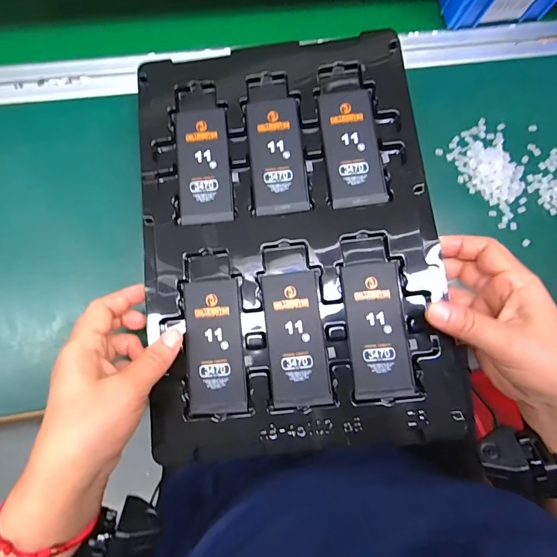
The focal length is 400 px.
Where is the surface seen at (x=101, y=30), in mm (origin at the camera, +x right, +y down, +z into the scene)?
(-267, -376, 591)

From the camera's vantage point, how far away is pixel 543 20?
468mm

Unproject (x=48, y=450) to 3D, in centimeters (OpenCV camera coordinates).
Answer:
(-13.2, 9.8, 23.1)

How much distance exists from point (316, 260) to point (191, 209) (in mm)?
109

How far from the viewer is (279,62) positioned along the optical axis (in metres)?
0.34

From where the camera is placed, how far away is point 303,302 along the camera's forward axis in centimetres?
31.0

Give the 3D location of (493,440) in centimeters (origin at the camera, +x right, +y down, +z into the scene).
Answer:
(15.5, 11.6, 29.4)

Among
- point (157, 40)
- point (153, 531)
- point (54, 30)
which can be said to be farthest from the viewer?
point (157, 40)

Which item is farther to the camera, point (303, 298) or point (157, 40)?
point (157, 40)

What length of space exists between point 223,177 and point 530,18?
418 mm

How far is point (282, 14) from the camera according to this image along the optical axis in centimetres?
62.1

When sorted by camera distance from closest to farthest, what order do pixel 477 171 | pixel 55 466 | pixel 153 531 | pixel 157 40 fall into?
pixel 55 466, pixel 153 531, pixel 477 171, pixel 157 40

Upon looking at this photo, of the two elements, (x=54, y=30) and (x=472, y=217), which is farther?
(x=54, y=30)

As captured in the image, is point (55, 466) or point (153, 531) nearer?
point (55, 466)

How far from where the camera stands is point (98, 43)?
598 mm

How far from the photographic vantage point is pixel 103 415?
239 millimetres

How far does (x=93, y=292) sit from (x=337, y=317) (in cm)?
22.8

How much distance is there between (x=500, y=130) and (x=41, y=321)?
1.643ft

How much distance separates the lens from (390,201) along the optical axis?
318 millimetres

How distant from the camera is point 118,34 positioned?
1.975 feet

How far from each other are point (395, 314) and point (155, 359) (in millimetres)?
177

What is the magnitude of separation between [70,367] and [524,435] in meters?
0.32

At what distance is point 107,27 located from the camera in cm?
59.2
